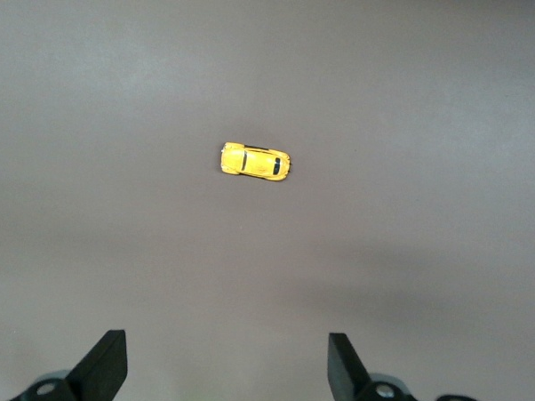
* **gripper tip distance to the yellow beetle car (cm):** 38.1
